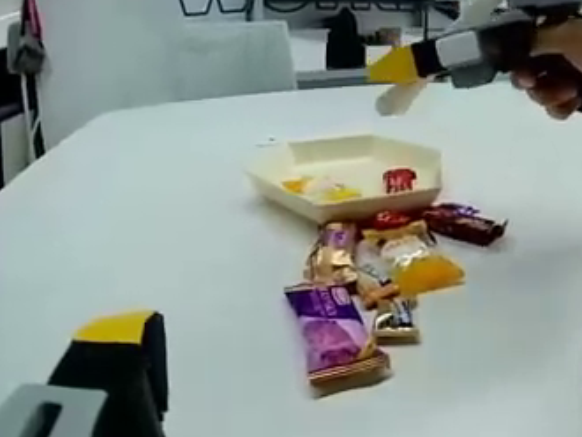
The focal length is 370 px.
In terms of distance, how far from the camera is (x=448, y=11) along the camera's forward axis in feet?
8.42

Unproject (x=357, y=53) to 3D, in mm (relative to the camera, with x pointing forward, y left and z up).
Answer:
(2482, -452, 1189)

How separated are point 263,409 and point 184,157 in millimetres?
464

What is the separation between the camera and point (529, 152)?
478mm

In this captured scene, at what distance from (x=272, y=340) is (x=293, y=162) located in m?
0.29

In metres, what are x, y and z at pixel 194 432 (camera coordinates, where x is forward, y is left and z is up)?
(0.162, 0.054, -0.108)

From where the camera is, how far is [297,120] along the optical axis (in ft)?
2.48

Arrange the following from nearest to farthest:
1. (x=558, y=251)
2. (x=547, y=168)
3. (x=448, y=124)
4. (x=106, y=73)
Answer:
1. (x=558, y=251)
2. (x=547, y=168)
3. (x=448, y=124)
4. (x=106, y=73)

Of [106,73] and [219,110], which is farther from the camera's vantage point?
[106,73]

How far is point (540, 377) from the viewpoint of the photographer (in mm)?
156

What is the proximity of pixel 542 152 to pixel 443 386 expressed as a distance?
470 mm

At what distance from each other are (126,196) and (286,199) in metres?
0.22

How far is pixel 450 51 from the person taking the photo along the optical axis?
0.22m

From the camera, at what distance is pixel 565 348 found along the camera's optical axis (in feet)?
0.55

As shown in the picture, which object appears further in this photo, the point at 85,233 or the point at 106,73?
the point at 106,73

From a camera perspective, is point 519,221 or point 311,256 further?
point 519,221

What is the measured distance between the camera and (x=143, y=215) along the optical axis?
38.7cm

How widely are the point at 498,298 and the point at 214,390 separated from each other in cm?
18.8

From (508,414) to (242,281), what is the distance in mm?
199

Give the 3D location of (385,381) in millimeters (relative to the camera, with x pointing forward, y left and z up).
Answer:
(182, -45, -89)

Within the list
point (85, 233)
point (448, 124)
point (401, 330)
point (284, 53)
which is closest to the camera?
point (401, 330)

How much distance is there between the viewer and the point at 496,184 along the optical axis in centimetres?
38.8

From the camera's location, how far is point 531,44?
0.628 feet
